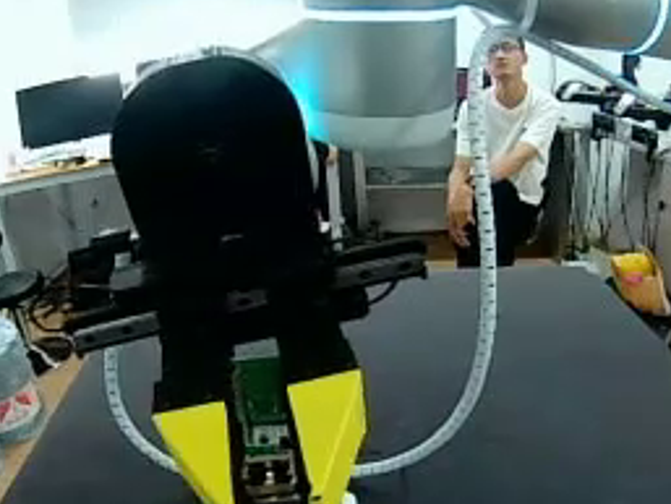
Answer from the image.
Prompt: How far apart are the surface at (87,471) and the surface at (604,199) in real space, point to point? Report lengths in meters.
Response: approximately 2.494m

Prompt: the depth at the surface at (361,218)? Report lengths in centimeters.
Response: approximately 259.2cm

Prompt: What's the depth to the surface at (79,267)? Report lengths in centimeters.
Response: approximately 245.6cm

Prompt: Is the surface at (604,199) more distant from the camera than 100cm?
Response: yes

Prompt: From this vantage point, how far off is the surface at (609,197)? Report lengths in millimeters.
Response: approximately 2323mm

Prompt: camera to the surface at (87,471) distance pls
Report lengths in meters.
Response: approximately 0.415m

